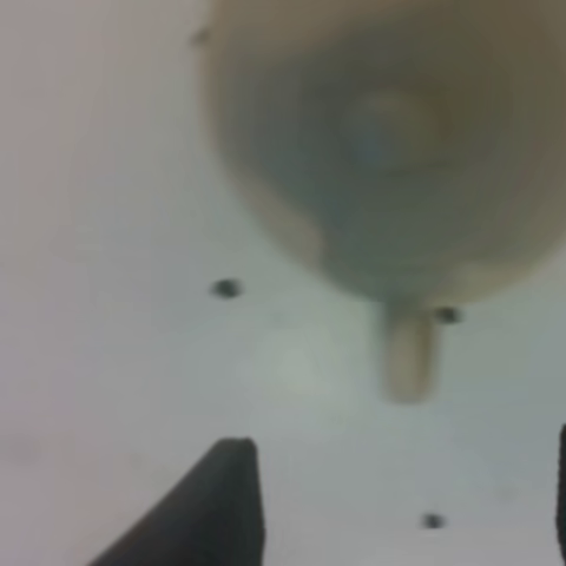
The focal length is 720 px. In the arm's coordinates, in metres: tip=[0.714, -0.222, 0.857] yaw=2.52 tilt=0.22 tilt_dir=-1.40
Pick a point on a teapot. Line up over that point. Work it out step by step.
Teapot: pixel (407, 142)
Going straight down, the gripper lands at: (432, 297)
Gap right in the picture ≈ -0.009 m
Gap up in the picture ≈ 0.048 m
Picture right, in the arm's axes = (cos(yaw), sin(yaw)) = (cos(2.52), sin(2.52)) = (-0.813, 0.582)
Picture up, in the arm's axes = (-sin(yaw), cos(yaw)) = (-0.582, -0.813)
Move = gap right * picture right + gap up * picture up = -0.009 * (-0.813, 0.582) + 0.048 * (-0.582, -0.813) = (-0.021, -0.044) m
Target = tip + move = (0.714, -0.222) + (-0.021, -0.044) = (0.693, -0.266) m
Distance to move = sqrt((-0.021)^2 + (-0.044)^2) = 0.049 m
Lined up before moving (within 0.02 m)? 0.049 >= 0.02, so no
